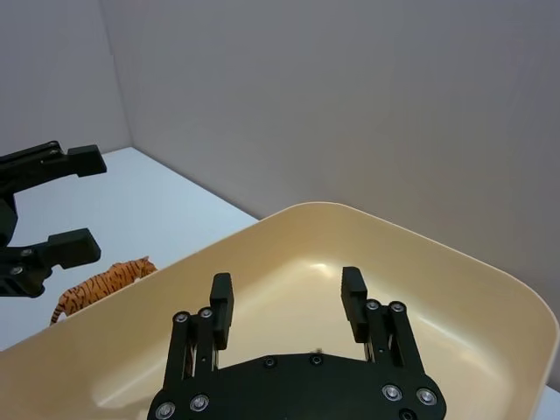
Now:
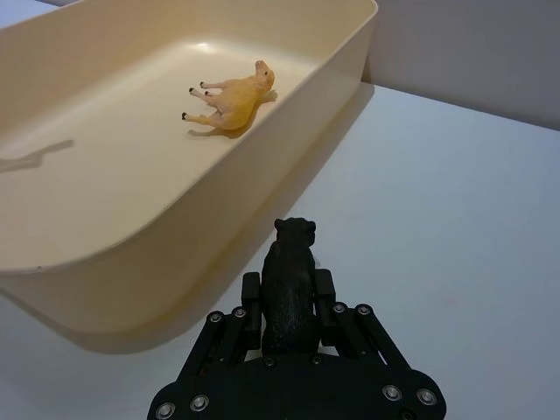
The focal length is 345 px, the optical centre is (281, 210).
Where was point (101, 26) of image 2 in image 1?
[228, 255]
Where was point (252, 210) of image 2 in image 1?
out of view
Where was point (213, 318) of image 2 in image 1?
on the gripper
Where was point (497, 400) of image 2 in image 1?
out of view
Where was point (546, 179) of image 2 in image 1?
out of view
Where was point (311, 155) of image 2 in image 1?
out of view
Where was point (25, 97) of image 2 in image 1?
[137, 333]
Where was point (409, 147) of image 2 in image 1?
out of view
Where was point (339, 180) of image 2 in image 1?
out of view
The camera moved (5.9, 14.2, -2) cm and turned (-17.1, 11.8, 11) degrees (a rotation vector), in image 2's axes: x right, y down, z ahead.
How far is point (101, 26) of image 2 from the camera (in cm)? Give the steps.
Same point in image 1: (228, 255)
Lens distortion: small
Without the rotation = (228, 255) rotated by (17.1, -11.8, -11) degrees = (152, 168)
Shift in y = 168 - 26 = 142 px
Pixels from centre = 168 - 210 = -42 px
Depth = (focal length * move down - pixels from centre * move ahead) / shift = (345 * 14.2 - (-42) * (-2)) / 142 = (4899 - 84) / 142 = 4815 / 142 = 33.9 cm
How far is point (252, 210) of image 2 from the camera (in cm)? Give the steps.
Same point in image 1: out of view, so can't triangulate
Depth by eye: about 22.8 cm
